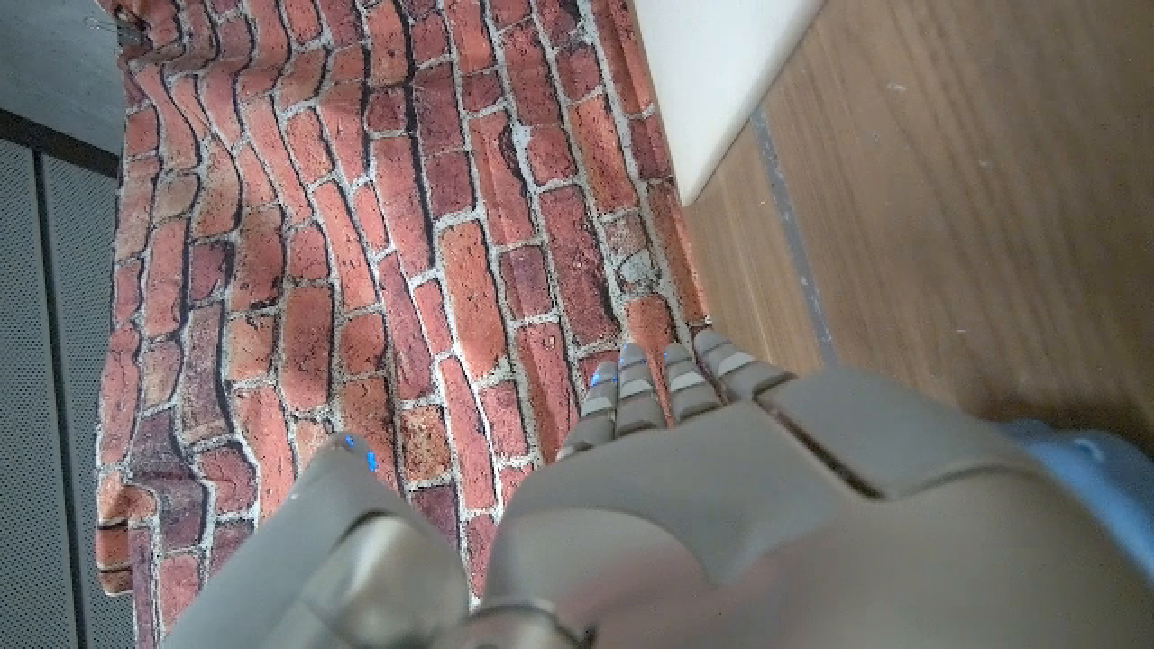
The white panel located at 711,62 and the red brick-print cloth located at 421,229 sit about 389 millimetres from each other.
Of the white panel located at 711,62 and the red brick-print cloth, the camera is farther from the red brick-print cloth.
